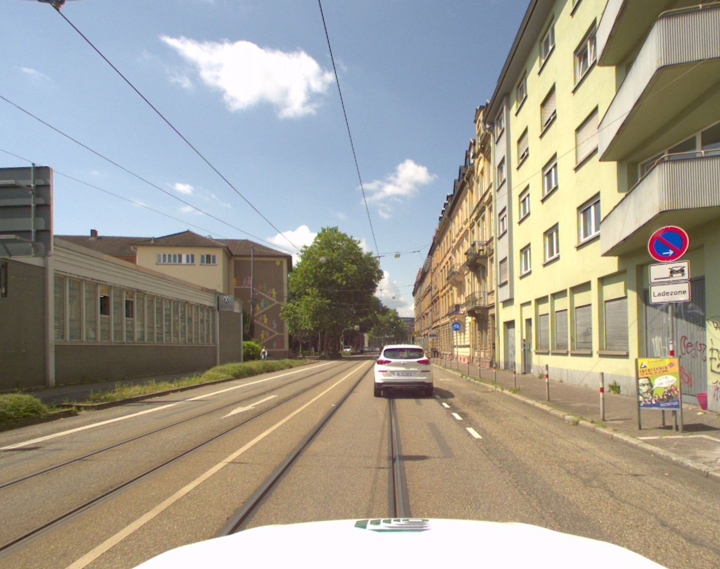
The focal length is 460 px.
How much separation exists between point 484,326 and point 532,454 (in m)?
26.1

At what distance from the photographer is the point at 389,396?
1404cm

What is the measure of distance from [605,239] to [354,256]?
1884 inches

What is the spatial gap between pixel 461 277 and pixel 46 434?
34159 mm

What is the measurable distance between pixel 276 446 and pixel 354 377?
53.5 ft

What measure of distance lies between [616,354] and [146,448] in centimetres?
1243

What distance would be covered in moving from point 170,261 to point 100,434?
51.7 meters

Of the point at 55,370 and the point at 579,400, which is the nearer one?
the point at 579,400

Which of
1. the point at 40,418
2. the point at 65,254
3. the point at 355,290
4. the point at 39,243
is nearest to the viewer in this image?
the point at 40,418

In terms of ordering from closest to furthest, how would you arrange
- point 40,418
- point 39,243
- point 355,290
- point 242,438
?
point 242,438 < point 40,418 < point 39,243 < point 355,290

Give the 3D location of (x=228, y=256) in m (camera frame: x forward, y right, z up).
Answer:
(63.15, -17.35, 3.33)

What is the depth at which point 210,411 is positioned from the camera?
36.3 feet

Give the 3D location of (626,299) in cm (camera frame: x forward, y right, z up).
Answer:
(1288, 776, -45)

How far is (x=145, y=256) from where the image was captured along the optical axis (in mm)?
56659

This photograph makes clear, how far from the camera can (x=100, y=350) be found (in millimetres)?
21673

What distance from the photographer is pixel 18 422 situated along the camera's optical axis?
32.6 ft

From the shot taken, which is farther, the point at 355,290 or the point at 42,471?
the point at 355,290

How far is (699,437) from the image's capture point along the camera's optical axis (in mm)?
6665

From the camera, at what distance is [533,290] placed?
68.7 feet

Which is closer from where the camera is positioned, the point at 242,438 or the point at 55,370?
the point at 242,438

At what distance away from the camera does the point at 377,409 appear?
36.0 ft

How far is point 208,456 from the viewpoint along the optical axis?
6.31 metres

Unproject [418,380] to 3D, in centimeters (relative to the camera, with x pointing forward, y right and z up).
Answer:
(1307, 174, -278)
